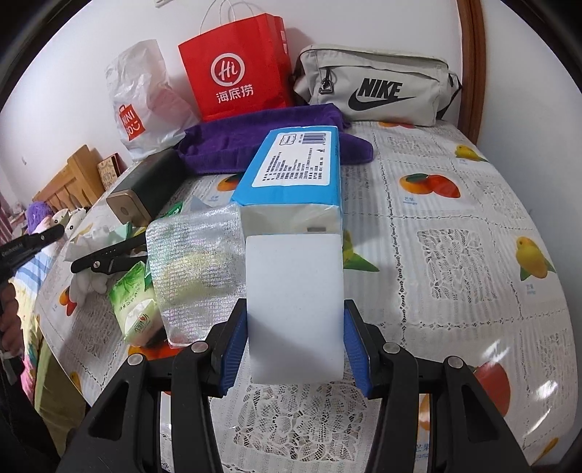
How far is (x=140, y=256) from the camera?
218 millimetres

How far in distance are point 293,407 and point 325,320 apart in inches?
2.61

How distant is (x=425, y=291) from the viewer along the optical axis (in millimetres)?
153

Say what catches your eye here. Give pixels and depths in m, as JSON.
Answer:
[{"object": "white rectangular foam sponge", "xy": [294, 309], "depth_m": 0.109}, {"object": "blue-and-white tissue pack", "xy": [294, 174], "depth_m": 0.180}]

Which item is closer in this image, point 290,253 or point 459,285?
point 290,253

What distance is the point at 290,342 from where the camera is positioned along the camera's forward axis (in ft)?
0.34

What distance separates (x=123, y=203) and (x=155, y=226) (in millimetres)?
158

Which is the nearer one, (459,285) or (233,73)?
(459,285)

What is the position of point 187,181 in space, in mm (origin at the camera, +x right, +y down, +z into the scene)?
(-181, -111, 334)

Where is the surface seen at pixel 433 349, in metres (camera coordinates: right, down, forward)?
(0.095, 0.071, 0.122)

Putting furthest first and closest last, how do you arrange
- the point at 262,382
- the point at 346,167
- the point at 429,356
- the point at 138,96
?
the point at 138,96, the point at 346,167, the point at 429,356, the point at 262,382

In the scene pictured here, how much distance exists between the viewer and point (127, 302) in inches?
6.17

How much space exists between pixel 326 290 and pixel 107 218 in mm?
449

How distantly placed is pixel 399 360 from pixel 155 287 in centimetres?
17.2

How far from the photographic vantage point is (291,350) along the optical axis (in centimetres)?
10.3

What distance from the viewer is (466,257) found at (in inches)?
6.42

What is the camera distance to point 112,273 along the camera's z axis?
0.716 ft

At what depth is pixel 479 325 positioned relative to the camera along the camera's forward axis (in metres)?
0.12
